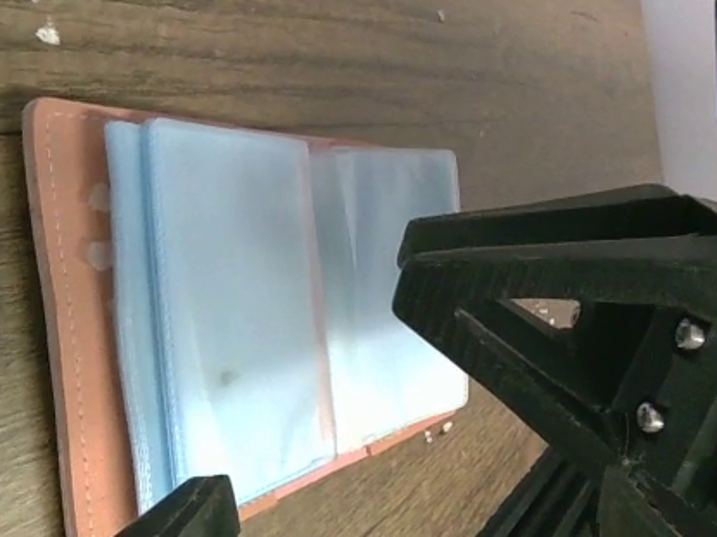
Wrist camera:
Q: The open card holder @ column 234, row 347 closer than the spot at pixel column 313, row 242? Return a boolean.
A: True
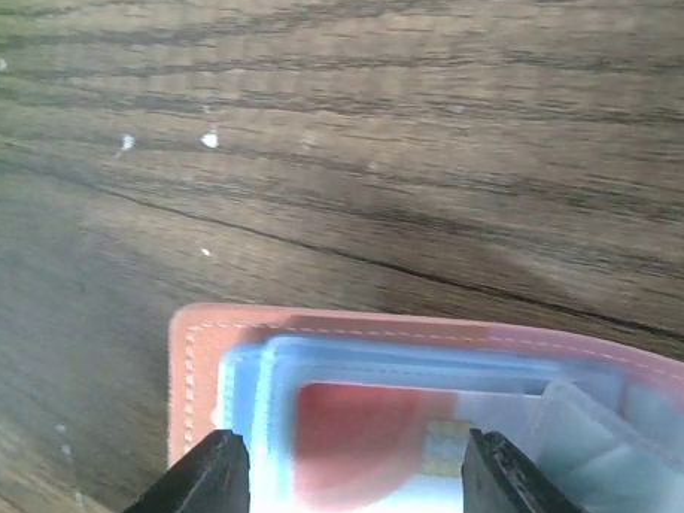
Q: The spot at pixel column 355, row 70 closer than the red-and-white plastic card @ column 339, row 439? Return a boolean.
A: False
